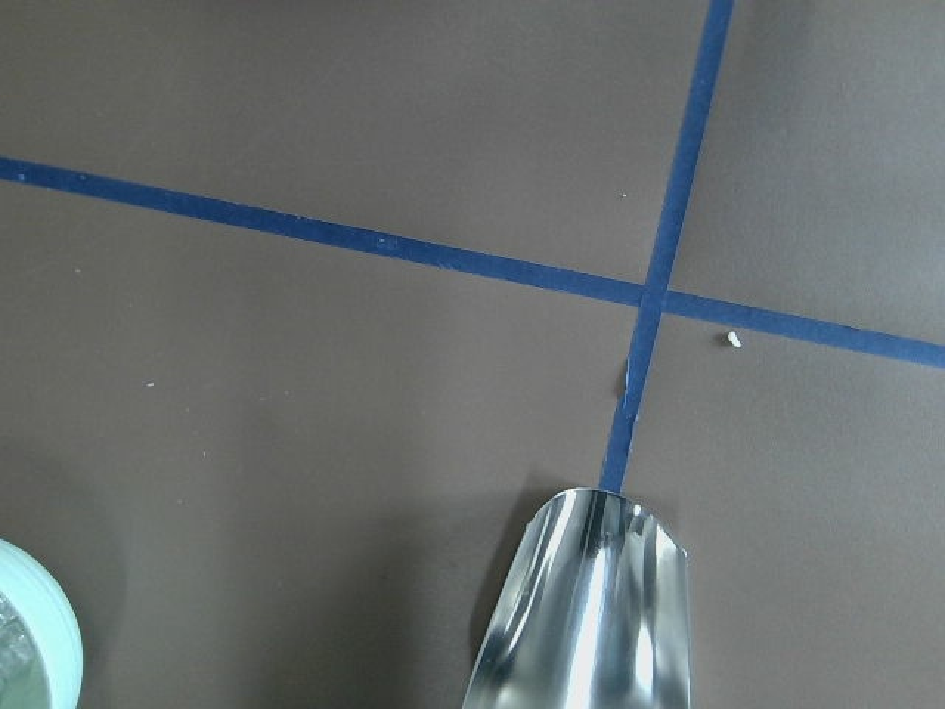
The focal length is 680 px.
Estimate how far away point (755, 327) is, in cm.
30.1
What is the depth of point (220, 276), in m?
0.307
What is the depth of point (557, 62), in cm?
29.4
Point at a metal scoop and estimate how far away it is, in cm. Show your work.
Location: (588, 627)
Edges: (499, 598), (687, 598)
Size in the image = 687 - 499 = 188 px
Physical size: about 8.3 cm
Distance = focal length * physical size / size in the image = 680 * 8.3 / 188 = 30.0 cm
